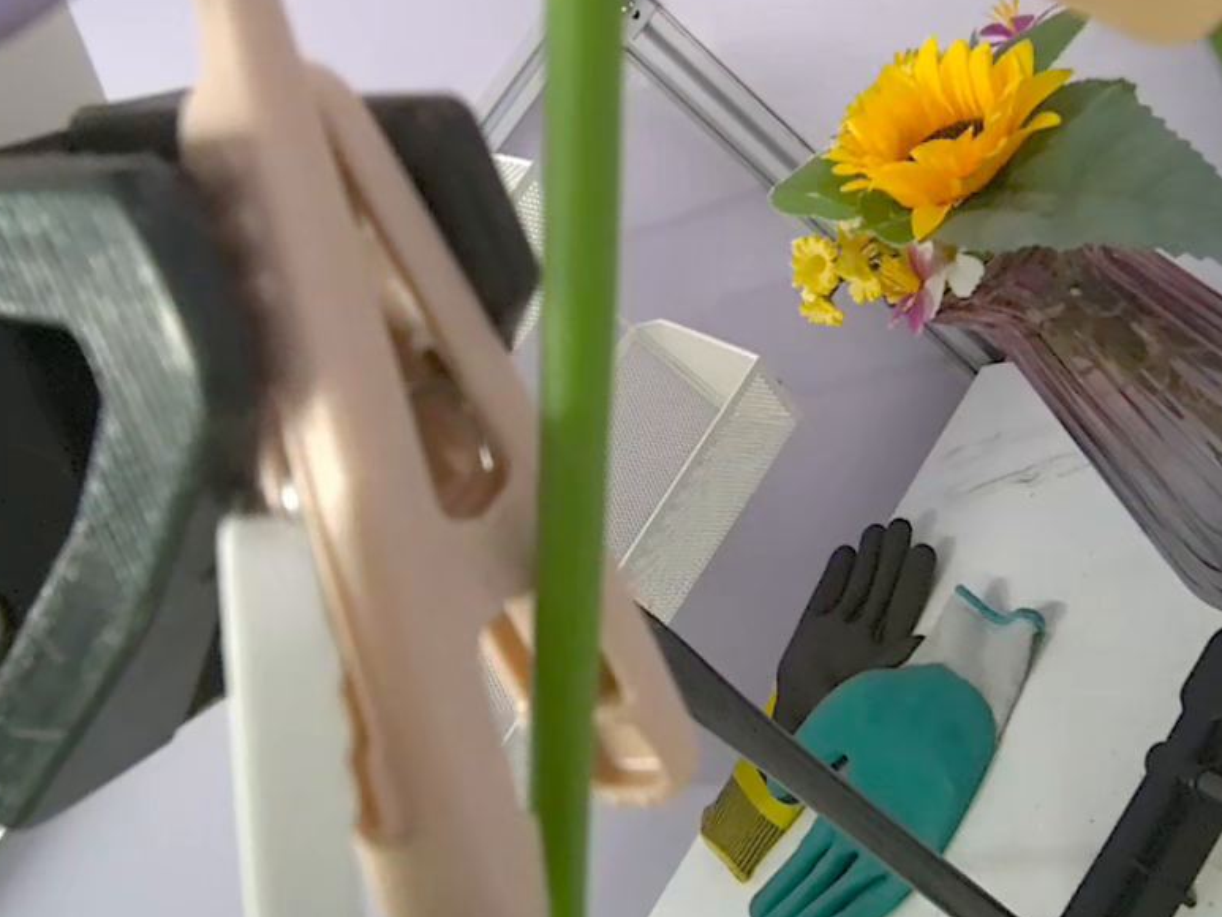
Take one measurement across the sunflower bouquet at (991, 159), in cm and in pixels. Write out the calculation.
Real size ~ 12.5 cm
Opposite edges: (774, 202), (1163, 126)
Apparent size = sqrt((1163 - 774)**2 + (202 - 126)**2) = 396 px
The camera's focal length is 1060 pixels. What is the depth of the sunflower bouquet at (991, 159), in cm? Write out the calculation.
Depth = focal length * real size / apparent size = 1060 * 12.5 / 396 = 33.5 cm
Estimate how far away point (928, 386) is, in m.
0.82
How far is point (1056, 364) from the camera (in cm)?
43.0
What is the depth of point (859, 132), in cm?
38.3
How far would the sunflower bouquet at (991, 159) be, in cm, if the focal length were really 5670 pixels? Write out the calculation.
Depth = focal length * real size / apparent size = 5670 * 12.5 / 396 = 179.0 cm
